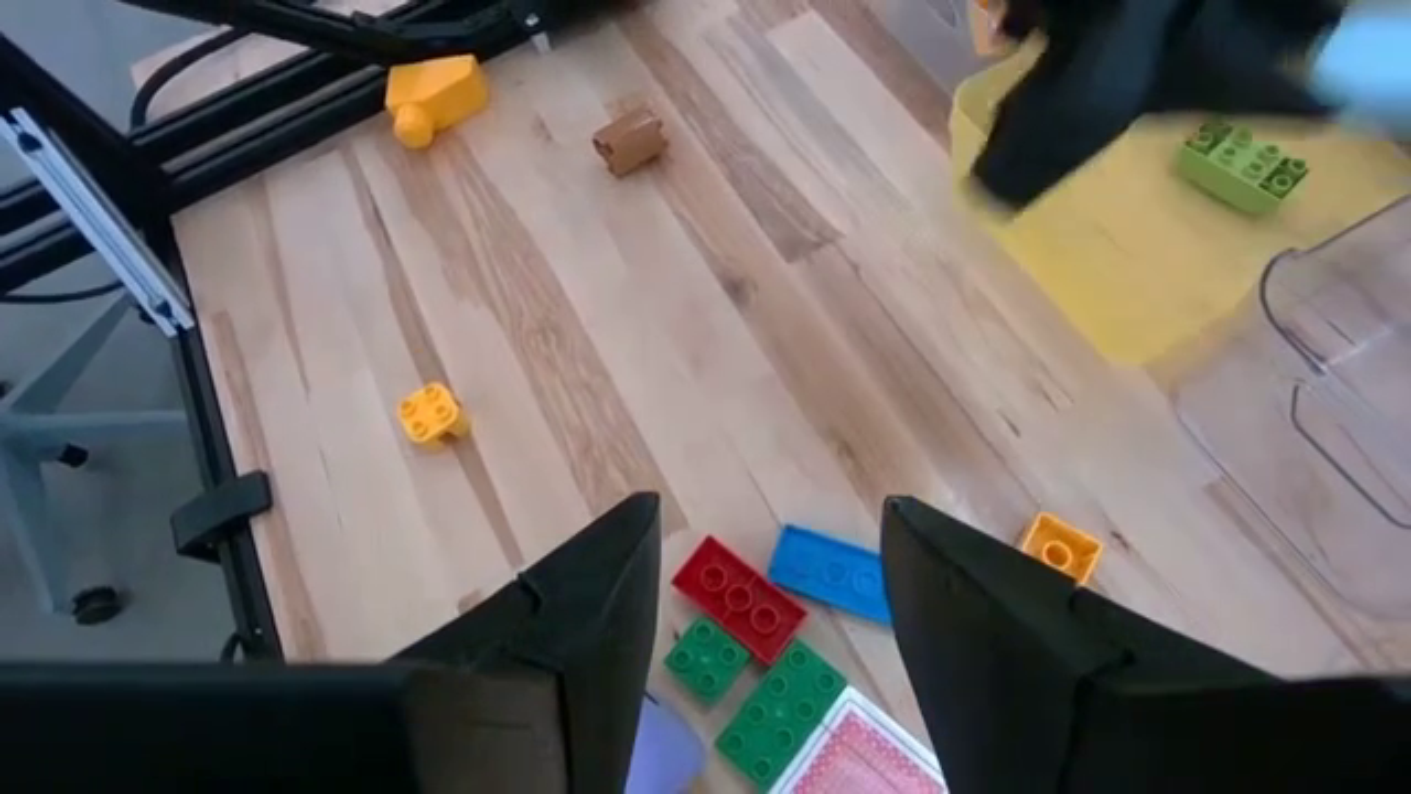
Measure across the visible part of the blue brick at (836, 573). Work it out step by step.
Physical span ≈ 3.2 cm
Edges: (826, 604), (847, 543)
Span in pixels = √((847 - 826)² + (604 - 543)²) = 65 px
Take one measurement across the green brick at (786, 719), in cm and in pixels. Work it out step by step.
Physical span ≈ 3.2 cm
Edges: (752, 693), (808, 736)
Span in pixels = √((808 - 752)² + (736 - 693)²) = 71 px
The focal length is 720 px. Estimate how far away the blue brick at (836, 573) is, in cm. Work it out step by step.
Depth = focal length × physical span / span in pixels = 720 × 3.2 / 65 = 35.4 cm
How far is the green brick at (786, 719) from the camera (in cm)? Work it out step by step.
Depth = focal length × physical span / span in pixels = 720 × 3.2 / 71 = 32.5 cm
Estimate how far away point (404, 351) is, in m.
0.461
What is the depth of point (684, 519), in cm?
39.6
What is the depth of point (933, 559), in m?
0.085
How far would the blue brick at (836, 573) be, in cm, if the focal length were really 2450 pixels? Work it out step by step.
Depth = focal length × physical span / span in pixels = 2450 × 3.2 / 65 = 120.6 cm
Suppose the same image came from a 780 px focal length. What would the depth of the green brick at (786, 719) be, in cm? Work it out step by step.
Depth = focal length × physical span / span in pixels = 780 × 3.2 / 71 = 35.2 cm
